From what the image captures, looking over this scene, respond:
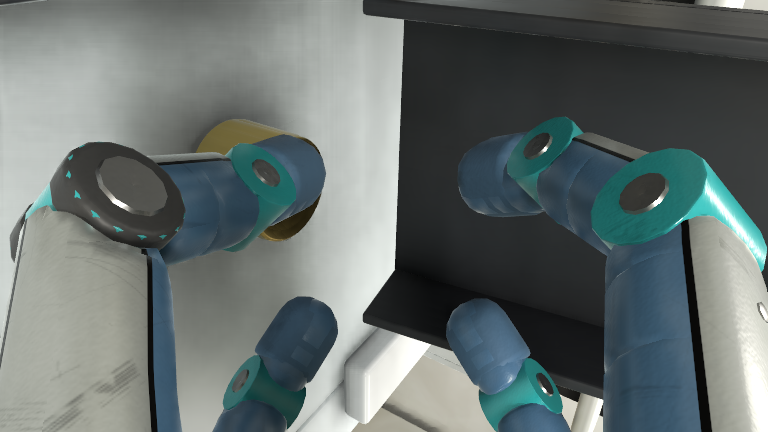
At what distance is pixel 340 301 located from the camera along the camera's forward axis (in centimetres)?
23.4

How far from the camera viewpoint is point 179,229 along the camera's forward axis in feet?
0.229

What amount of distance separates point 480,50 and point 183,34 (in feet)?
0.246

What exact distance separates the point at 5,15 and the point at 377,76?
12.7cm

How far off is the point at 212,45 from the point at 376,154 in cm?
9.5

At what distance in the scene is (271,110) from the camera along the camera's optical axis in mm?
164

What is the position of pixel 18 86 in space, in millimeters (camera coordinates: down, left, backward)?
(-24, 68, -103)

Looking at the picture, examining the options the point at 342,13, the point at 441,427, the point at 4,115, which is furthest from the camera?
the point at 441,427

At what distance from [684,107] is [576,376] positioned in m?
0.076

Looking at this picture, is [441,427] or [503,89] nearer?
[503,89]

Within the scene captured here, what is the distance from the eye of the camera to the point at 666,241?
0.060 metres

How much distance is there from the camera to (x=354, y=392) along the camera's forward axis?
0.256 m

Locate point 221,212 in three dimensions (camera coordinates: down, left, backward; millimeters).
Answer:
(-1, 23, -81)

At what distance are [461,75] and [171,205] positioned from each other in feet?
0.341

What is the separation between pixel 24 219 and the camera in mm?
67

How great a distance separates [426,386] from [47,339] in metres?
3.402

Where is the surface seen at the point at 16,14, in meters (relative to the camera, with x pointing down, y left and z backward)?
(-0.036, 0.066, -0.100)

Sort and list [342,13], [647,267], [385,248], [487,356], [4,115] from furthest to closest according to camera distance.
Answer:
[385,248] > [342,13] > [487,356] > [4,115] > [647,267]

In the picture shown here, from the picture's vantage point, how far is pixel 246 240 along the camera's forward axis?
0.095 metres

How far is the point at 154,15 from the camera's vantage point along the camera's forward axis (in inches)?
4.83

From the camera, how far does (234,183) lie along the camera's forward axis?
0.275 ft

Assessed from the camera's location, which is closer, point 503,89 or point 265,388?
point 265,388

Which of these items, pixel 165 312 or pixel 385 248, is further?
pixel 385 248
